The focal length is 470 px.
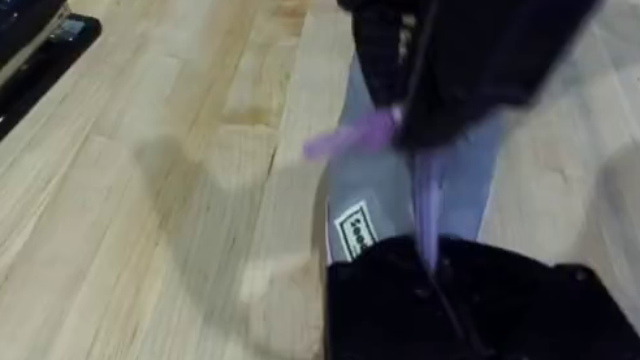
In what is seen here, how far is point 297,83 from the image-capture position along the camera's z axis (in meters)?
0.395

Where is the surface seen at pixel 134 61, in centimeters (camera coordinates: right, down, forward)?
(-15.5, -9.9, 40.2)

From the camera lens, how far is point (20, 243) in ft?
0.938

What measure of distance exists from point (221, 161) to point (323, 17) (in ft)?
0.655

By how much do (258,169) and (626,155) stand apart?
0.279m

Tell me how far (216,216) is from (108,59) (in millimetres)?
193

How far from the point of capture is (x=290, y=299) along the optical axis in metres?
0.272

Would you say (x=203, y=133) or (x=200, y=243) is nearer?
(x=200, y=243)

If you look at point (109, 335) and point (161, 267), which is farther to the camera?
point (161, 267)

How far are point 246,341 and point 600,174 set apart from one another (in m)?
0.279

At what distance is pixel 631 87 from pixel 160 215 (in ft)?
1.320

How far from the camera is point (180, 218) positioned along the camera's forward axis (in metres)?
0.303

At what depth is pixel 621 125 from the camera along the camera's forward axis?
0.385 meters

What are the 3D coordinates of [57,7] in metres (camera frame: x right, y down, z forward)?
(-0.205, -0.135, 0.378)

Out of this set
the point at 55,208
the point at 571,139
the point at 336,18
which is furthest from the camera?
the point at 336,18

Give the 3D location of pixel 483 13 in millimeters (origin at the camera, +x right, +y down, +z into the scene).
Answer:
(49, -50, 145)

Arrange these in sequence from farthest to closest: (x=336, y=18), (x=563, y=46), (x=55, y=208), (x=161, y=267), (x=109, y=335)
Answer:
(x=336, y=18) → (x=55, y=208) → (x=161, y=267) → (x=109, y=335) → (x=563, y=46)

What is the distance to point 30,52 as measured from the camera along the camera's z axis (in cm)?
36.5

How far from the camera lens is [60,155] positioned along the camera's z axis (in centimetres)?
33.3

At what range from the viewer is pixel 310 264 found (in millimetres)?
288

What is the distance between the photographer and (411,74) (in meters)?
0.184

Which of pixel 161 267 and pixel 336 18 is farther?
pixel 336 18
